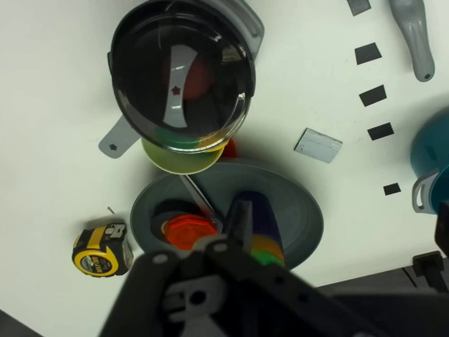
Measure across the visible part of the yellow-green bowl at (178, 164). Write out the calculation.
Physical span ≈ 6.9 cm
Edges: (147, 156), (218, 158)
Span in the image = √((218 - 147)² + (158 - 156)²) = 71 px
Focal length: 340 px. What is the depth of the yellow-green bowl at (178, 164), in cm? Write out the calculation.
Distance = focal length · physical span / span in the image = 340 · 6.9 / 71 = 33.0 cm
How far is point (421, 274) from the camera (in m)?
0.583
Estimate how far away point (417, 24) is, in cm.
32.0
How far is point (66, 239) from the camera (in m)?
0.526
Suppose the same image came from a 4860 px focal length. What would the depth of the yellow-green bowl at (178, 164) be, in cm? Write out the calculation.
Distance = focal length · physical span / span in the image = 4860 · 6.9 / 71 = 472.3 cm
